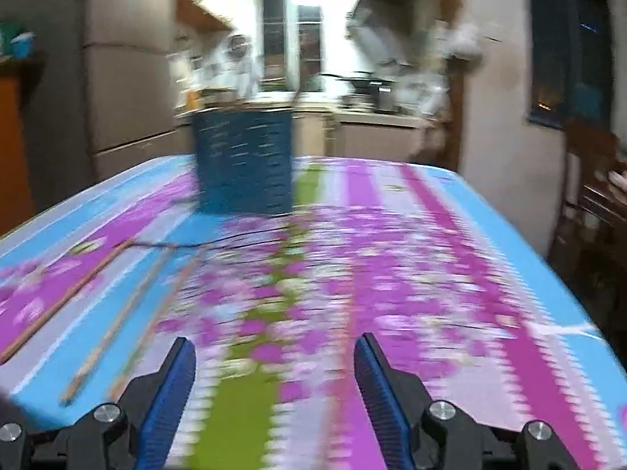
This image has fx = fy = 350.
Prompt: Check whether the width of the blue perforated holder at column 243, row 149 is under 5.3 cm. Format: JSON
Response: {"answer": false}

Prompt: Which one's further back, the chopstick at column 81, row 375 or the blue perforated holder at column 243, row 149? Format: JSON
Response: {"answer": "blue perforated holder"}

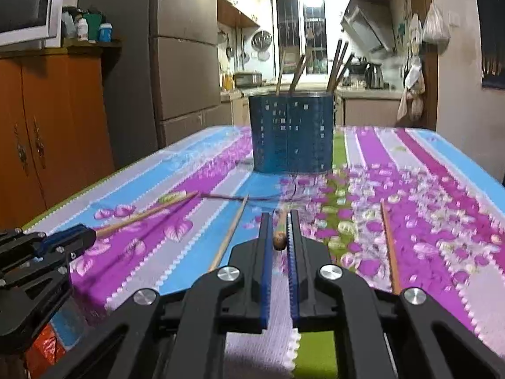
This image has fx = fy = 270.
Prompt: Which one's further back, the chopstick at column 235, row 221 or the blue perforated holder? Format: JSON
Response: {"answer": "blue perforated holder"}

